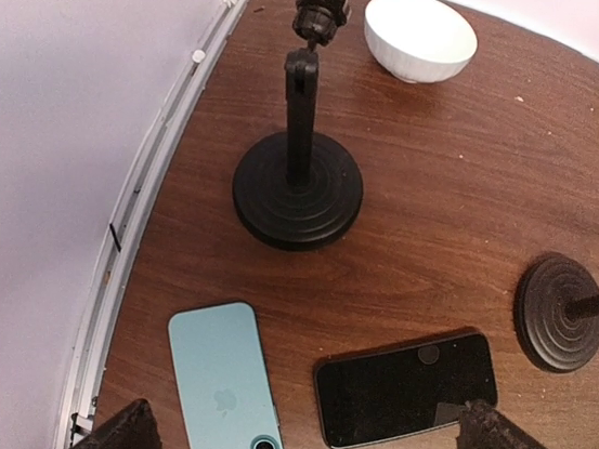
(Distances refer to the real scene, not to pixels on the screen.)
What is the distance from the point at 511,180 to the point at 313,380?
0.28 meters

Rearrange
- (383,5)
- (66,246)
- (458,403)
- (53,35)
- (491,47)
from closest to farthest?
(53,35)
(458,403)
(66,246)
(383,5)
(491,47)

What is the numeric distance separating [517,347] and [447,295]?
0.276ft

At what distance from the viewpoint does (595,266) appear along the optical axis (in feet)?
0.98

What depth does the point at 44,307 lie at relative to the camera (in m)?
0.25

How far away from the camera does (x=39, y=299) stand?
24.3 cm

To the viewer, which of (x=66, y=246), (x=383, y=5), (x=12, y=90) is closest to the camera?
(x=12, y=90)

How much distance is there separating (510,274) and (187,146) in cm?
32.8

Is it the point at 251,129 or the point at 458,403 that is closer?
the point at 458,403

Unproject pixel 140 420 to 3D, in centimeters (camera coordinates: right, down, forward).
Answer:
(-4.4, 5.3, 8.3)

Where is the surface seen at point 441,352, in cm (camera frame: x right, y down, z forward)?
(11.3, 10.1, 26.3)

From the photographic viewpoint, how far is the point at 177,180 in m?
0.32

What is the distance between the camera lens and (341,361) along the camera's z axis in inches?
10.28

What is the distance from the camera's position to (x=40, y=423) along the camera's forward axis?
24.2cm

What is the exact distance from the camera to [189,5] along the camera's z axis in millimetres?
388

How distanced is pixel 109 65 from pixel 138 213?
142mm

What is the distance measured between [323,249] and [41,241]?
233 mm

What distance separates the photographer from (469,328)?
0.28 meters

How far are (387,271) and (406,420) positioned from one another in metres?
0.12

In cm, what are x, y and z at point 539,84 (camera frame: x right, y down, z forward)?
(31.6, -18.8, 38.7)

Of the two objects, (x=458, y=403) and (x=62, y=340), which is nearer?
(x=458, y=403)

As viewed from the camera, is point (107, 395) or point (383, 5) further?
point (383, 5)

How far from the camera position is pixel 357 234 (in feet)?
1.01
